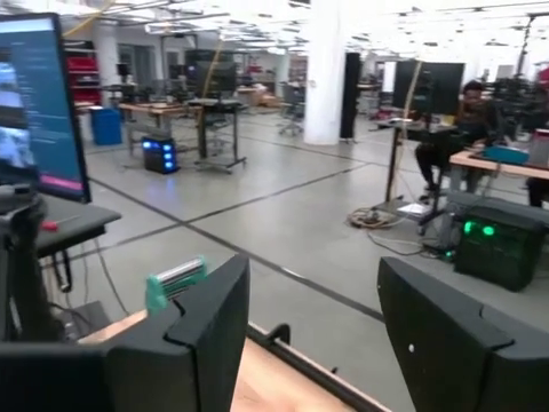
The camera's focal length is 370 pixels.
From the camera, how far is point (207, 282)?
0.3 ft
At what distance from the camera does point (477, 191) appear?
10.8 ft
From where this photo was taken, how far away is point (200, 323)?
0.2 ft
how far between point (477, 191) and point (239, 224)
7.4 ft
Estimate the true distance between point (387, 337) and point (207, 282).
7.9 ft
